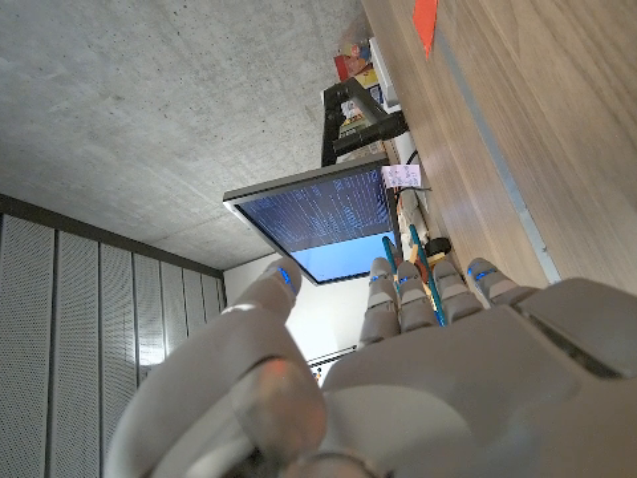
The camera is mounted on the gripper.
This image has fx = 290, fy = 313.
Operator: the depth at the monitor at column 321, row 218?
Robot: That's 738 mm.
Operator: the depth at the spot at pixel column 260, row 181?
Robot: That's 1596 mm.
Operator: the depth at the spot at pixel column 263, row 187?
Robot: That's 654 mm.
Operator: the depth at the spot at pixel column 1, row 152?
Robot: That's 1200 mm.
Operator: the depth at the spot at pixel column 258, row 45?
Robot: That's 1002 mm.
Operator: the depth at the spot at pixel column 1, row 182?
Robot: That's 1319 mm.
